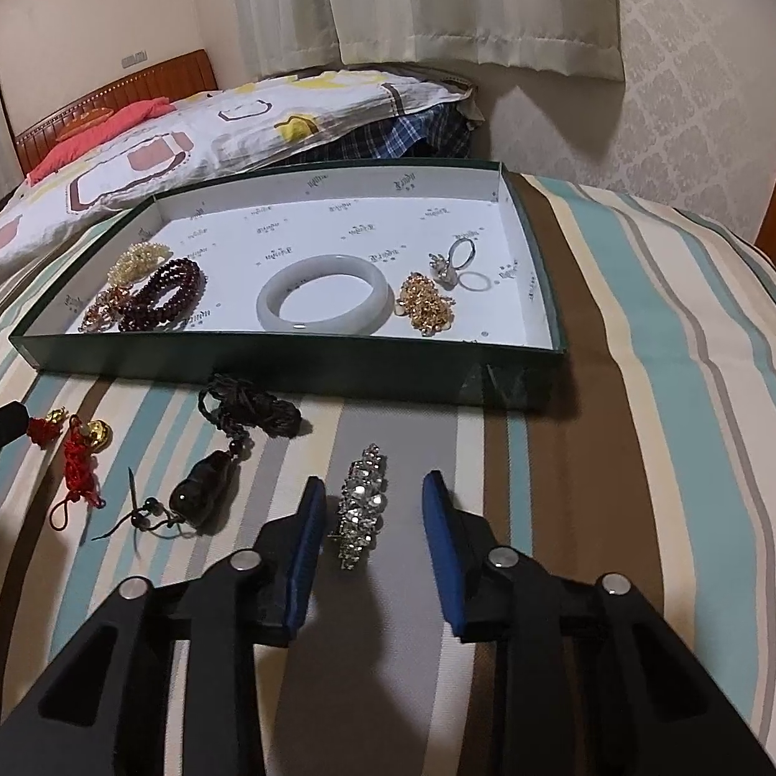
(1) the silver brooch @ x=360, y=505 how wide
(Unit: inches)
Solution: 0.6 in
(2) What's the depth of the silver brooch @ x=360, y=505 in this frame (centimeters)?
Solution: 12.5 cm
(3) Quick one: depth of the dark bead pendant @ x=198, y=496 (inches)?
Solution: 4.8 in
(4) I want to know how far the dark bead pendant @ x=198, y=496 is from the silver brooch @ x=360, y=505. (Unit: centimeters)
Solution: 5.8 cm
